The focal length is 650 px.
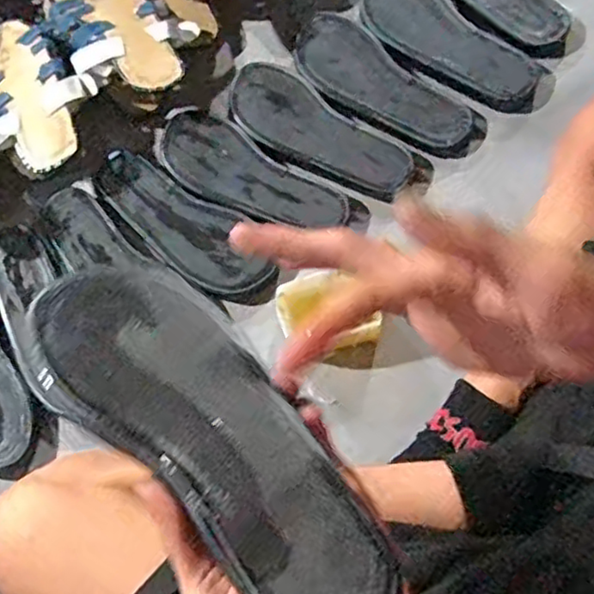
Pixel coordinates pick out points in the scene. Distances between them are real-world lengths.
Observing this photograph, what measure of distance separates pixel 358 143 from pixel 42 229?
14.23 inches

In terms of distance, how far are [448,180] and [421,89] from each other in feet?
0.346

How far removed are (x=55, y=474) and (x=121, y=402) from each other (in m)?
0.191

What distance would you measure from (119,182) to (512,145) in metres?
0.437

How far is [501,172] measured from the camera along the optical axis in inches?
28.49

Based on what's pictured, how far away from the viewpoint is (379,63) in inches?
28.82

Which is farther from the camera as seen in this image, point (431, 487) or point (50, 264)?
point (50, 264)

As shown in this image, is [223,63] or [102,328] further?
[223,63]

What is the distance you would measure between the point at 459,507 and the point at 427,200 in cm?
34.0

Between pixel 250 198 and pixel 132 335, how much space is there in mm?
388

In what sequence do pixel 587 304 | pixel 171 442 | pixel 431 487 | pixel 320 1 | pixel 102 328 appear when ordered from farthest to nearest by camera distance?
pixel 320 1 > pixel 431 487 > pixel 102 328 > pixel 171 442 > pixel 587 304

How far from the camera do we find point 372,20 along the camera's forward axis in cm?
74.4

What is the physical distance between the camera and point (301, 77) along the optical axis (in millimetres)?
746

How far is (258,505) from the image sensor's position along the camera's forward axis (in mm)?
295

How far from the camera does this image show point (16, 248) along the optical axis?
27.48 inches

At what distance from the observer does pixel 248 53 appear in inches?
30.84

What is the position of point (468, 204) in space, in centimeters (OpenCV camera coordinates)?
(18.4, -10.1, 71.4)

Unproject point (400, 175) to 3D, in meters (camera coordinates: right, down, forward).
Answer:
(0.114, -0.135, 0.730)

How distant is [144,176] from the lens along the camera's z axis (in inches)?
28.44

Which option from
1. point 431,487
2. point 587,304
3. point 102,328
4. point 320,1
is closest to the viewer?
point 587,304

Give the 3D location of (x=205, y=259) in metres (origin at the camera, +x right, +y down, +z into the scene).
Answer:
(-0.100, -0.041, 0.701)

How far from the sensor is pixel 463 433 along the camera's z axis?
0.571 meters

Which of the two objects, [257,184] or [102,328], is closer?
[102,328]
